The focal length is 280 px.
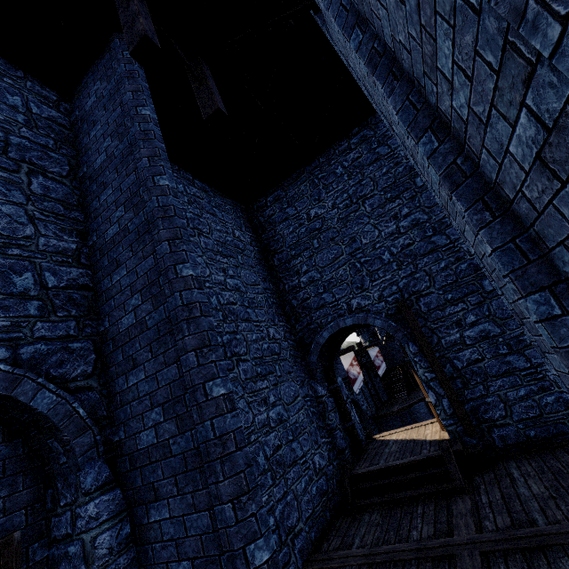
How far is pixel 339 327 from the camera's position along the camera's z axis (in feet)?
28.8

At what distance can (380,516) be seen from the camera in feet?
19.5

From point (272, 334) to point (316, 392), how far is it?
230cm

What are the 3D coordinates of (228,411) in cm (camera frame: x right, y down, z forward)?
(-60, 135, 303)

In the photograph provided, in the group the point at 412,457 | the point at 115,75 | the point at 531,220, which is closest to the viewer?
the point at 531,220

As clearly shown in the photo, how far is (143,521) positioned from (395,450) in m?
6.78

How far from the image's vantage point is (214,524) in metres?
2.75

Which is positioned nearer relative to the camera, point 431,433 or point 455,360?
point 455,360

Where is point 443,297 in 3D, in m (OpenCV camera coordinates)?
(4.23, 0.34, 7.58)

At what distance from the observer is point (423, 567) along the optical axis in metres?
4.18

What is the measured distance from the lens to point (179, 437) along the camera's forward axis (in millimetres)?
3125

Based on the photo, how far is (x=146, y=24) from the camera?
3861mm

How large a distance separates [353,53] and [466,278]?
6.31 metres

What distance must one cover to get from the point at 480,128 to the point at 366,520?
7.28 meters

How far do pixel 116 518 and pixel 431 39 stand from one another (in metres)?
5.08

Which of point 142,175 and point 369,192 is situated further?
point 369,192

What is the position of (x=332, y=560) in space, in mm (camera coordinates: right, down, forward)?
(864, 4920, 5070)

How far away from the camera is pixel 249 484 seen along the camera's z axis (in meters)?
2.82

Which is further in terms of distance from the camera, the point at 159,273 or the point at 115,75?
the point at 115,75

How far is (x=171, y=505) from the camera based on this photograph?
9.98 ft

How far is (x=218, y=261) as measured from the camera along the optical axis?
7715 millimetres

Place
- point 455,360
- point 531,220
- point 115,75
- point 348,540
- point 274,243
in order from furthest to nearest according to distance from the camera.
point 274,243
point 455,360
point 348,540
point 115,75
point 531,220

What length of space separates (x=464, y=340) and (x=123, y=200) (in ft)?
26.4
